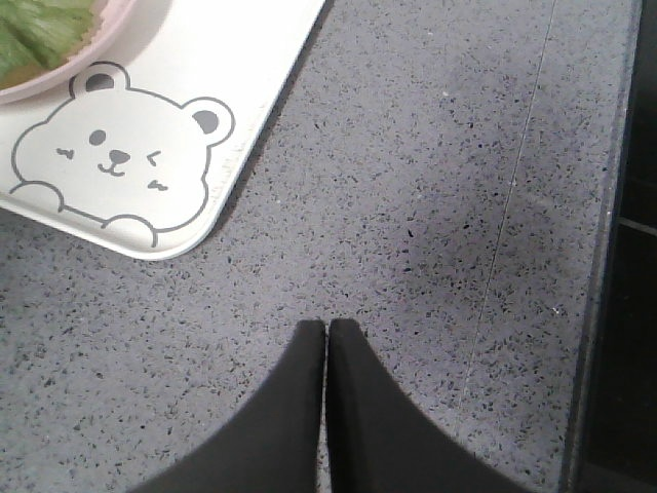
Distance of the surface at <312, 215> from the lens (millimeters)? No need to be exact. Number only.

291

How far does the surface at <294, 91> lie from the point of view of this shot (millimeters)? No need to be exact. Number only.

322

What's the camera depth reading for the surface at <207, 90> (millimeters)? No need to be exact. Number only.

315

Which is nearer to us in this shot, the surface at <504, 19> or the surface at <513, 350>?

surface at <513, 350>

